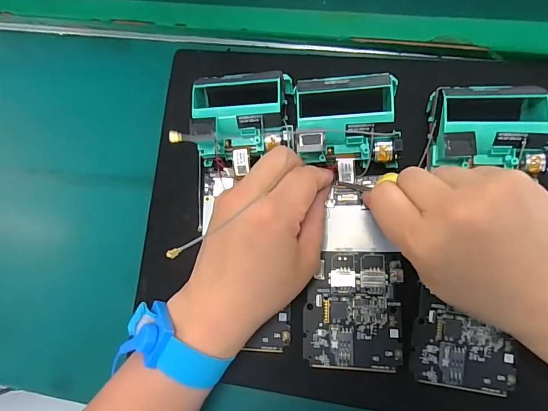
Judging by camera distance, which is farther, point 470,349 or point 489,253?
point 470,349

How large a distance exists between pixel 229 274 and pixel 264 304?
0.027m

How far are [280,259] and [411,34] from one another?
19.0 cm

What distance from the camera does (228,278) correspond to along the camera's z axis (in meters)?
0.214

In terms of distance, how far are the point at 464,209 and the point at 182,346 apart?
0.167 meters

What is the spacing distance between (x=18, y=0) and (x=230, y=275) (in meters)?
0.297

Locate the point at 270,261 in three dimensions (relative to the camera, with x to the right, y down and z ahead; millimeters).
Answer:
(-2, 30, 209)

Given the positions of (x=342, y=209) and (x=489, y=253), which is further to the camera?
(x=342, y=209)

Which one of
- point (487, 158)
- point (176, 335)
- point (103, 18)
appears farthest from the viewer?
point (103, 18)

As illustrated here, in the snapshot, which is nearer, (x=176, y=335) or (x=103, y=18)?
(x=176, y=335)

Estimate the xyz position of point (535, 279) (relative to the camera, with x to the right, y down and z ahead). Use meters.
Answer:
(0.127, 0.036, 0.185)

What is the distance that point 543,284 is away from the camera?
185 millimetres

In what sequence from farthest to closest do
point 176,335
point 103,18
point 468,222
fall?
point 103,18 → point 176,335 → point 468,222

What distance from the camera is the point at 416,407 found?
258 mm

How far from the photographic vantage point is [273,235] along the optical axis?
203mm

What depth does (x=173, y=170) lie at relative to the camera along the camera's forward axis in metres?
0.297

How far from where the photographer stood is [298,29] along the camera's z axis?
288 mm

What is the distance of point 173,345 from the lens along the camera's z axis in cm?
21.6

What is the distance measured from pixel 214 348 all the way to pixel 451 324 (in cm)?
15.6

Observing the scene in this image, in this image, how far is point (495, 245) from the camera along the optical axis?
185 mm

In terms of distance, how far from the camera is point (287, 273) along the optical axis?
217 mm

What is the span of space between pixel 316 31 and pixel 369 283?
189 mm

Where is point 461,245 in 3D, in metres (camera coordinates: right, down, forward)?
(0.090, 0.019, 0.184)
